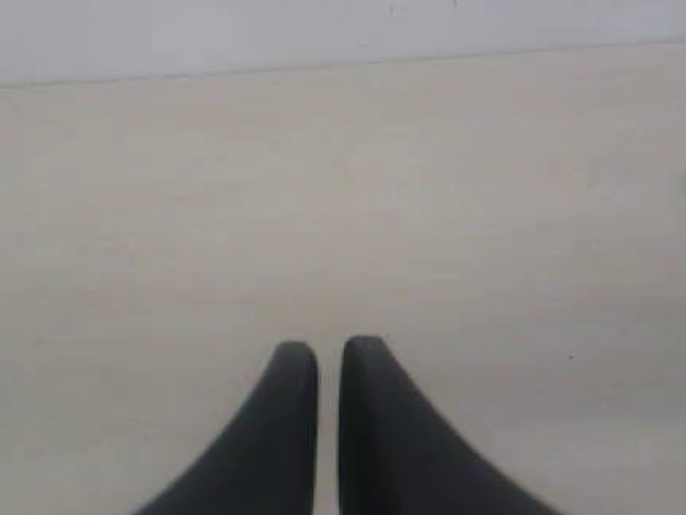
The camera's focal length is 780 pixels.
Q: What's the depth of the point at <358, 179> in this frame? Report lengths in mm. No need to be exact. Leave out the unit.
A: 526
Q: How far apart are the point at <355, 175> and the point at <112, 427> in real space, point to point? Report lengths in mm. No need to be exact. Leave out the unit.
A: 244
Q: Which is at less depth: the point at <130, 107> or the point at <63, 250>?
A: point at <63, 250>
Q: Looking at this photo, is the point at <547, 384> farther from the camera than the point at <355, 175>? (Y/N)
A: N
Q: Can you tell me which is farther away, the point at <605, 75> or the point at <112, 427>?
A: point at <605, 75>
